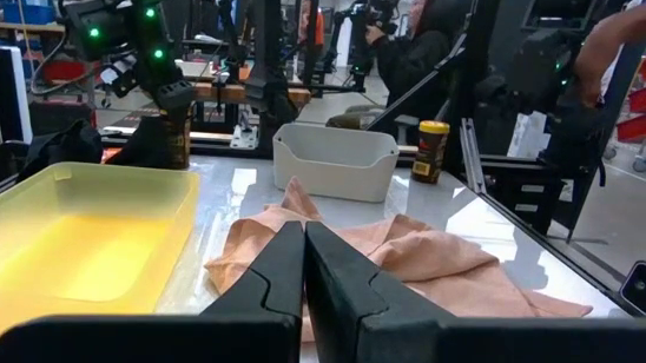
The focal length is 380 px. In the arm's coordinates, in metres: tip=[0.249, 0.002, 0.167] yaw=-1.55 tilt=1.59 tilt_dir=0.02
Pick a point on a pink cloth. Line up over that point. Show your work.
Pink cloth: at (437, 263)
Spot straight below the gripper: below the picture
Error right in the picture ≈ 0.176 m
Error up in the picture ≈ 0.259 m
Picture right, in the arm's axes = (cos(yaw), sin(yaw)) = (cos(-1.55), sin(-1.55)) = (0.021, -1.000)
Picture up, in the arm's axes = (-sin(yaw), cos(yaw)) = (1.000, 0.021)
Move = error right × picture right + error up × picture up = 0.176 × (0.021, -1.000) + 0.259 × (1.000, 0.021) = (0.263, -0.171) m
Goal = tip + move = (0.249, 0.002) + (0.263, -0.171) = (0.512, -0.169) m
Length of the move = √(0.263² + (-0.171)²) = 0.314 m
Lined up before the move (within 0.02 m)? 0.314 ≥ 0.02, so no
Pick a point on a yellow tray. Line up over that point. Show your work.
Yellow tray: at (65, 248)
Spot straight below the gripper: below the picture
Error right in the picture ≈ -0.232 m
Error up in the picture ≈ 0.276 m
Picture right, in the arm's axes = (cos(yaw), sin(yaw)) = (cos(-1.55), sin(-1.55)) = (0.021, -1.000)
Picture up, in the arm's axes = (-sin(yaw), cos(yaw)) = (1.000, 0.021)
Move = error right × picture right + error up × picture up = -0.232 × (0.021, -1.000) + 0.276 × (1.000, 0.021) = (0.271, 0.238) m
Goal = tip + move = (0.249, 0.002) + (0.271, 0.238) = (0.520, 0.240) m
Length of the move = √(0.271² + 0.238²) = 0.361 m
Lined up before the move (within 0.02 m)? 0.361 ≥ 0.02, so no
